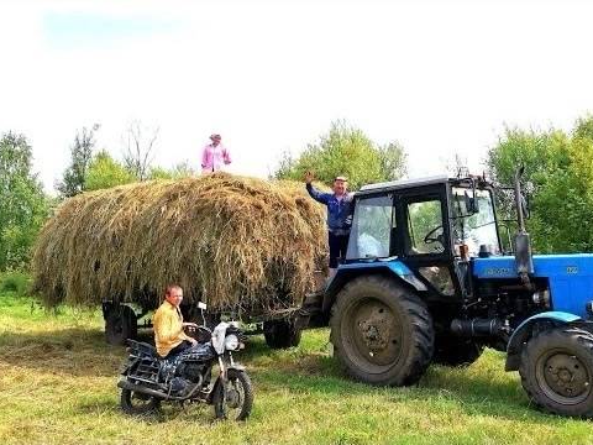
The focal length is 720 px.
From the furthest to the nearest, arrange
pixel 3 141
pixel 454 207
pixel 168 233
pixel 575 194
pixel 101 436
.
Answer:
pixel 3 141, pixel 575 194, pixel 168 233, pixel 454 207, pixel 101 436

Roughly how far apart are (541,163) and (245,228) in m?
22.0

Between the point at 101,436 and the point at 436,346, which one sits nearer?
the point at 101,436

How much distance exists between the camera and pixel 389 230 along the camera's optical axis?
337 inches

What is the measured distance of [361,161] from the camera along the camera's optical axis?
1044 inches

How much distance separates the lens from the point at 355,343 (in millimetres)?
8695

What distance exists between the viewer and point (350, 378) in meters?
8.66

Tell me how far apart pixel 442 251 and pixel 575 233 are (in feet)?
32.5

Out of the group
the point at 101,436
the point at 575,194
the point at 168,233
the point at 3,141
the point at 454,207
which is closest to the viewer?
the point at 101,436

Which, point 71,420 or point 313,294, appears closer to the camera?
point 71,420

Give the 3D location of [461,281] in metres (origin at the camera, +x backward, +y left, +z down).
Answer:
(-8.02, -1.85, 0.66)

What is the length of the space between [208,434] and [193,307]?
3.32m

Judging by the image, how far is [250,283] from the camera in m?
9.11

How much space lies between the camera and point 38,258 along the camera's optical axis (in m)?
12.1

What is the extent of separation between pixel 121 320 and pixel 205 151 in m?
2.99

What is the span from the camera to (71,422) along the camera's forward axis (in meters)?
6.87

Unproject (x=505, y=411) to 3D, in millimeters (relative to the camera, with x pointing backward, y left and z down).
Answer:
(-6998, -2052, 1848)

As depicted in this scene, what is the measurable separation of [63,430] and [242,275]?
122 inches

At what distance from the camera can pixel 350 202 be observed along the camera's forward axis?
30.2 ft

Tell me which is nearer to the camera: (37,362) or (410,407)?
(410,407)

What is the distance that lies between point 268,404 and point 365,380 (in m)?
1.51

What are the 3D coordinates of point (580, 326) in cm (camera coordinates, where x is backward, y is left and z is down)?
(-708, -282, 104)

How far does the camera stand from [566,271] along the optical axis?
7.41 meters
